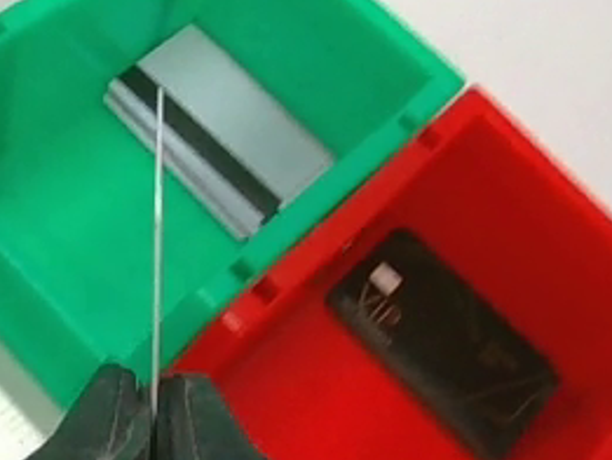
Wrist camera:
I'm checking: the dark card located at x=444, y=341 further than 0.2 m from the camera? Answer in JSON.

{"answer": true}

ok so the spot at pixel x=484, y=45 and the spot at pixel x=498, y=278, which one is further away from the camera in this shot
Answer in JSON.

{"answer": "spot at pixel x=484, y=45"}

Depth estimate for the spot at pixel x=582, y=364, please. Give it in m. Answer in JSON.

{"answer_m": 0.379}

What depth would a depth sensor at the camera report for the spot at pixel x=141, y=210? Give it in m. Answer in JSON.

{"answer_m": 0.363}

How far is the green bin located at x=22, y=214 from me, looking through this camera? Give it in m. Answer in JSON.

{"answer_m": 0.344}

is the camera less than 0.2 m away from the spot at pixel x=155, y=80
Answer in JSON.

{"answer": false}

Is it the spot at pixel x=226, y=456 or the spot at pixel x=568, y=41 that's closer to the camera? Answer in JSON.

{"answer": "spot at pixel x=226, y=456"}

